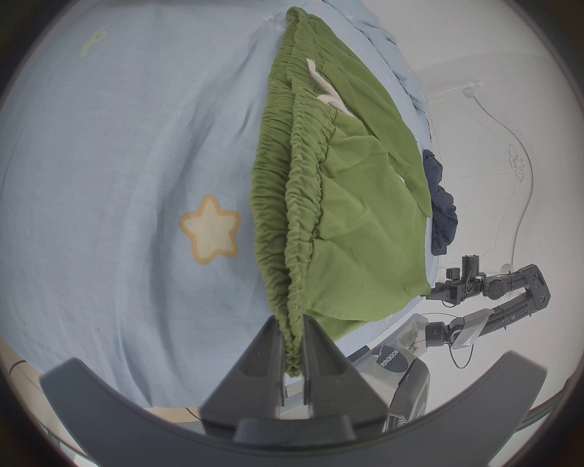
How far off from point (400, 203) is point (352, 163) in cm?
10.2

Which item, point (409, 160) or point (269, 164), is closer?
point (269, 164)

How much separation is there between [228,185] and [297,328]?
88mm

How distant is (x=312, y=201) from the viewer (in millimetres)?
81

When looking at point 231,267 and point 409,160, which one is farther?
point 409,160

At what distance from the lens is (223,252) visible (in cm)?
8.8

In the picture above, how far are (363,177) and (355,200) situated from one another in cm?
3.3

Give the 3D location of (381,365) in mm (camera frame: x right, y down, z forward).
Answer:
(151, 222, 195)

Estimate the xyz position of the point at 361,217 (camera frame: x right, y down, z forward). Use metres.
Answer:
(0.049, -0.012, 0.106)

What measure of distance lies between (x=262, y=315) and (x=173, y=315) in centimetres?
5.7

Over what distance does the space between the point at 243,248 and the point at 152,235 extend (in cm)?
5.2

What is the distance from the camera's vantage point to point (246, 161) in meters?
0.09

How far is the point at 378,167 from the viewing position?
4.77 inches

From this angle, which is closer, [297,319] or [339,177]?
[297,319]

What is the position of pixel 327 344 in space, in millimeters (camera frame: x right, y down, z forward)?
(16, 50, 62)

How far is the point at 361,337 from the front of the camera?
18.5 cm

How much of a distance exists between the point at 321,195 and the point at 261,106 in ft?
0.28

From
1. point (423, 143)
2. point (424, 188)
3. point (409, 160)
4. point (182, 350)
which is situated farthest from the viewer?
point (423, 143)

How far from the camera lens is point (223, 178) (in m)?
0.09

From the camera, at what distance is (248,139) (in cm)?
9.4

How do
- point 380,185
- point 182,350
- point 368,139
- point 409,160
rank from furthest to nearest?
point 409,160, point 380,185, point 368,139, point 182,350

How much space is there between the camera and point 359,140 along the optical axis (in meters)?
0.10

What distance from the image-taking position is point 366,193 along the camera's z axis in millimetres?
124
